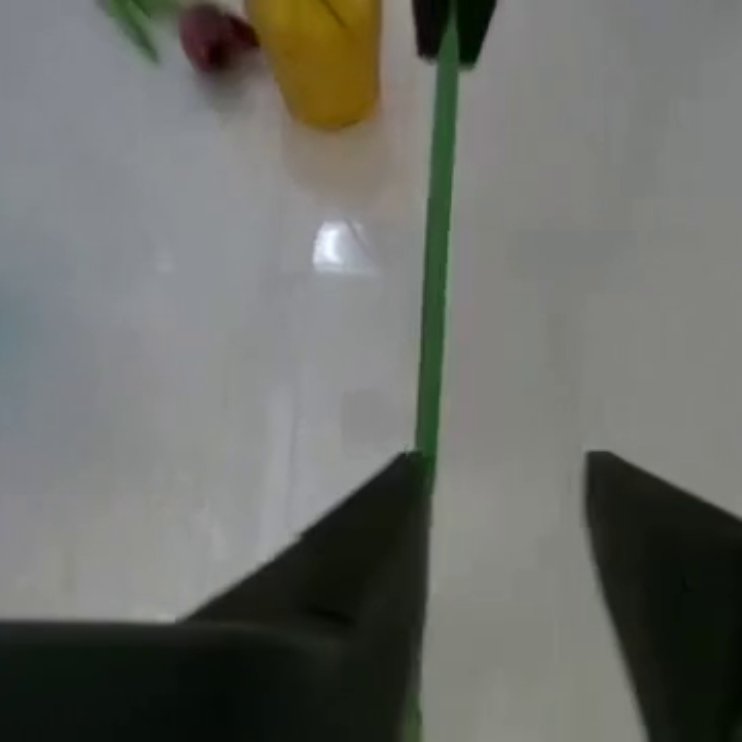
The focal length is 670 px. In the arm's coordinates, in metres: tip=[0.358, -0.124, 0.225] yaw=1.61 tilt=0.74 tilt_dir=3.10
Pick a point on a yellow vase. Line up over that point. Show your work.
Yellow vase: pixel (299, 52)
Spot straight below the gripper: (433, 597)
Error right in the image ≈ -0.076 m
Error up in the image ≈ 0.269 m
Image right, in the arm's axes = (cos(yaw), sin(yaw)) = (cos(1.61), sin(1.61)) = (-0.039, 0.999)
Image up, in the arm's axes = (-sin(yaw), cos(yaw)) = (-0.999, -0.039)
Move = error right × image right + error up × image up = -0.076 × (-0.039, 0.999) + 0.269 × (-0.999, -0.039) = (-0.266, -0.086) m
New position = tip + move = (0.358, -0.124) + (-0.266, -0.086) = (0.092, -0.210) m
Distance to move = √((-0.266)² + (-0.086)²) = 0.280 m
Lined up to begin with (within 0.02 m)? 0.280 ≥ 0.02, so no
